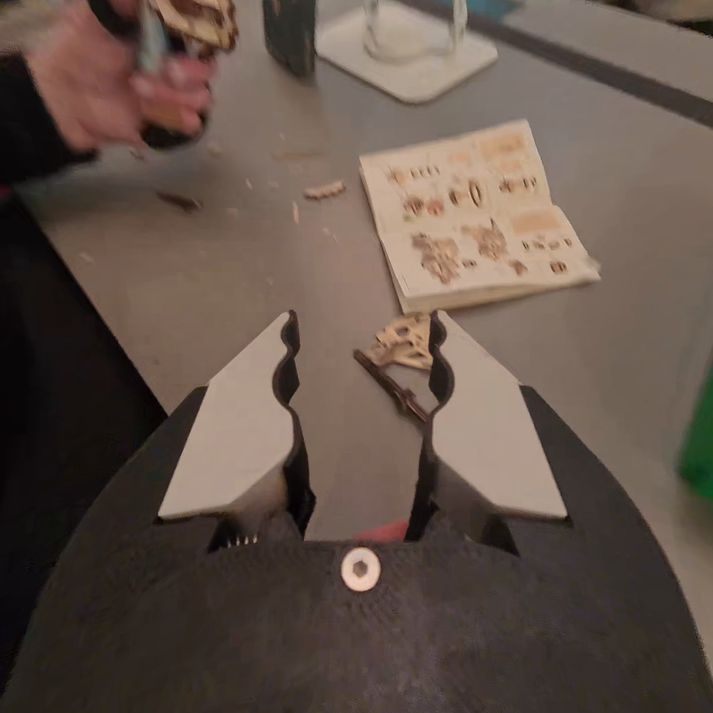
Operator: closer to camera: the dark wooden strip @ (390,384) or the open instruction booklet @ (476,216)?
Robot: The dark wooden strip.
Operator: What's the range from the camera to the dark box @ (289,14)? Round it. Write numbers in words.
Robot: Thirty-six centimetres.
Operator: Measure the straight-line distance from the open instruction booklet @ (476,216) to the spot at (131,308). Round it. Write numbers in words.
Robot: Thirty-one centimetres.
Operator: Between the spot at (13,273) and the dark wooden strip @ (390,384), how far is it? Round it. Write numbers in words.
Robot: Thirty-five centimetres.
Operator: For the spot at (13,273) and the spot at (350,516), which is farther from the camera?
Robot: The spot at (13,273).
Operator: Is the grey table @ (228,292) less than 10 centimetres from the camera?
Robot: No.
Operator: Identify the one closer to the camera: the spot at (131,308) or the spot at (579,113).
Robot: The spot at (131,308).
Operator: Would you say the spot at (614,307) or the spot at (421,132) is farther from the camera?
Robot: The spot at (421,132).
